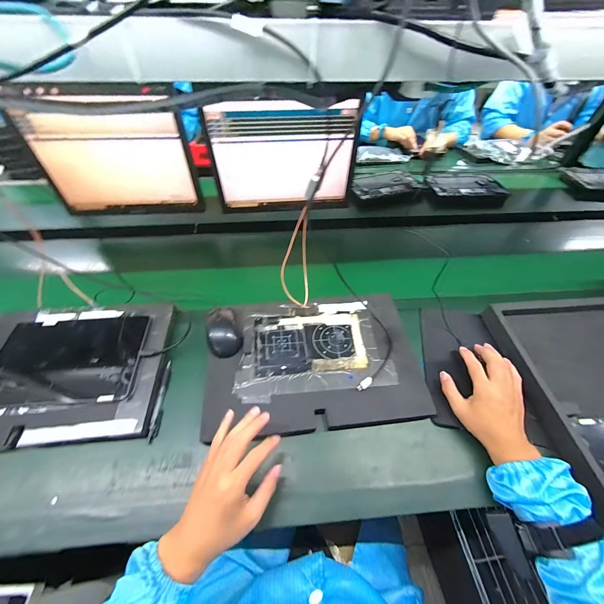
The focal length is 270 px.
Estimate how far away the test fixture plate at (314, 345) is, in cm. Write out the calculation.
Endpoints: (232, 389), (394, 365)
Real span ≈ 31.4 cm
Span in the image = sqrt((394 - 232)^2 + (389 - 365)^2) = 164 px
Depth = focal length * real span / span in the image = 270 * 31.4 / 164 = 51.7 cm
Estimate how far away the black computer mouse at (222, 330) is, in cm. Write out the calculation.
Endpoints: (224, 308), (224, 358)
Real span ≈ 9.7 cm
Span in the image = 358 - 308 = 50 px
Depth = focal length * real span / span in the image = 270 * 9.7 / 50 = 52.4 cm
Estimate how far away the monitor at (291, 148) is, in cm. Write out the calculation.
Endpoints: (211, 154), (355, 154)
Real span ≈ 37.2 cm
Span in the image = 355 - 211 = 144 px
Depth = focal length * real span / span in the image = 270 * 37.2 / 144 = 69.8 cm
